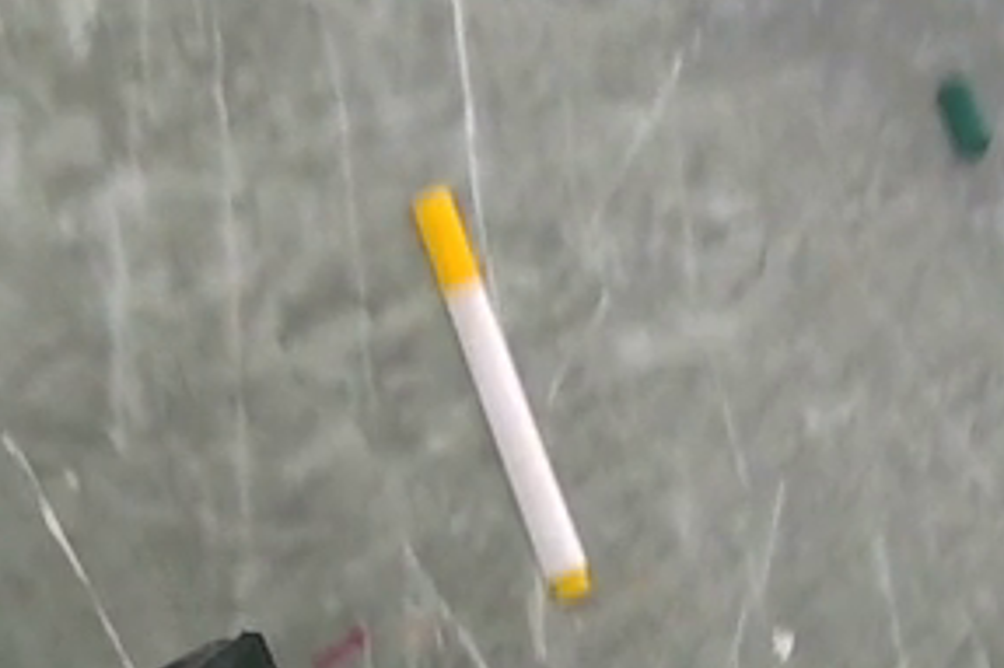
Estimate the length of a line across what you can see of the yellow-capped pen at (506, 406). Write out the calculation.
True span ≈ 12.4 cm
Opposite edges: (429, 190), (575, 598)
Span in the image = √((575 − 429)² + (598 − 190)²) = 433 px
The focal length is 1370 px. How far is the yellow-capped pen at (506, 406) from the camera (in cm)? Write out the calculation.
Depth = focal length × true span ÷ span in the image = 1370 × 12.4 ÷ 433 = 39.2 cm
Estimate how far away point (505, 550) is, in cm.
37.7
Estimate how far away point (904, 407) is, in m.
0.48
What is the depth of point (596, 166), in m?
0.44
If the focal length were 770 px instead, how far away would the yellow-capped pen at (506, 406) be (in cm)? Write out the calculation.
Depth = focal length × true span ÷ span in the image = 770 × 12.4 ÷ 433 = 22.1 cm
